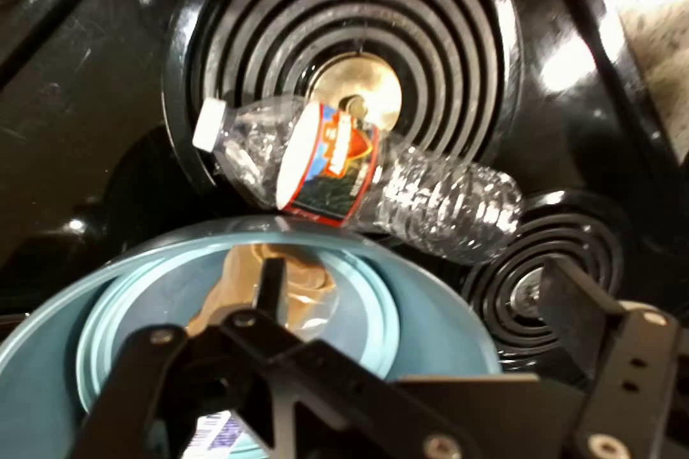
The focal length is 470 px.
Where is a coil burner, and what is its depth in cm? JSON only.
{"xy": [395, 59], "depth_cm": 30.2}
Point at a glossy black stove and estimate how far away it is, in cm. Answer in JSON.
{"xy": [55, 180], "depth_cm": 30.2}
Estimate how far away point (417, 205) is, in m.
0.28
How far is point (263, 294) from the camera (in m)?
0.13
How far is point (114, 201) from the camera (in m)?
0.32
